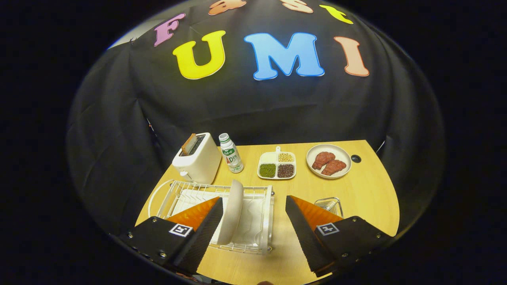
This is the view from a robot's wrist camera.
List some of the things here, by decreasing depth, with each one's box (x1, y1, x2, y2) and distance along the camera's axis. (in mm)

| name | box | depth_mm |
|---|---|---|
| white divided tray | [257, 146, 296, 179] | 576 |
| white plate | [307, 144, 352, 179] | 507 |
| fried chicken piece | [312, 152, 335, 170] | 507 |
| white bottle | [219, 133, 244, 173] | 465 |
| fried chicken piece | [321, 160, 347, 176] | 453 |
| bread slice | [181, 133, 197, 155] | 449 |
| white toaster | [172, 133, 222, 184] | 440 |
| white wire dish rack | [157, 181, 274, 255] | 289 |

